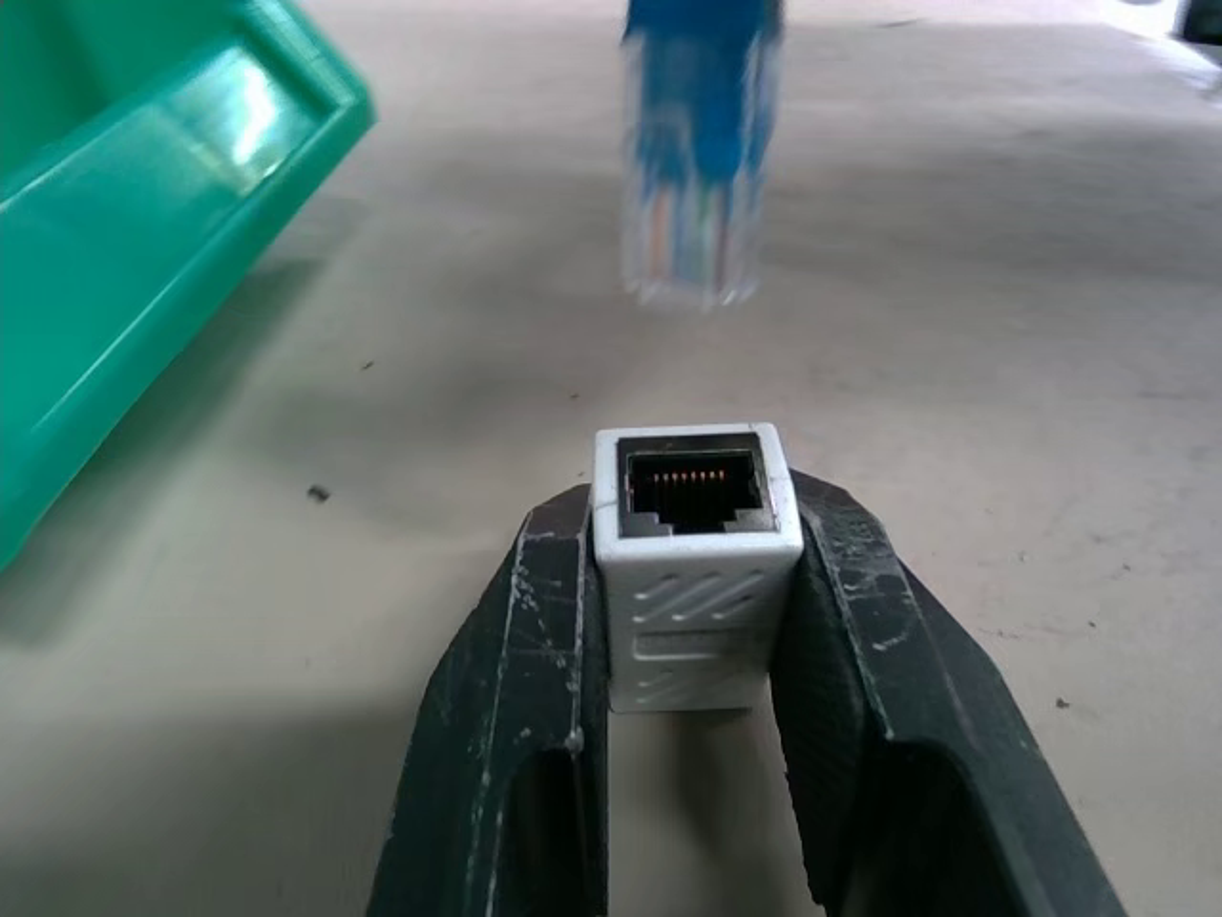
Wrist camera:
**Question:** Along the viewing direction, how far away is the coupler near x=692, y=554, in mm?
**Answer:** 75mm

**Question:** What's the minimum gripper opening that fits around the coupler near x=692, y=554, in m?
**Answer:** 0.020m

